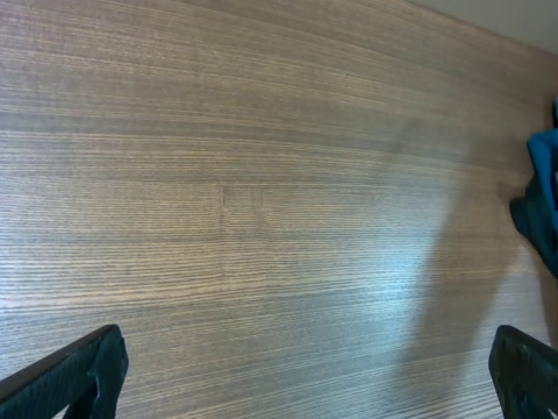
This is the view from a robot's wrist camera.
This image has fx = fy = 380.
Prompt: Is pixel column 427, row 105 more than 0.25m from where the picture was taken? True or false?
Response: true

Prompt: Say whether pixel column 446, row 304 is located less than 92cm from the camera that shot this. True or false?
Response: true

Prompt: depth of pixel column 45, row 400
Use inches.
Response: ~2.8in

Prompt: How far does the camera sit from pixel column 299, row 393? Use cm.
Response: ~33.2cm

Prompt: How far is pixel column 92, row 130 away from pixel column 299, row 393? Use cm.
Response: ~28.2cm

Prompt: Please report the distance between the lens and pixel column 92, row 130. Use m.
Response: ~0.316m

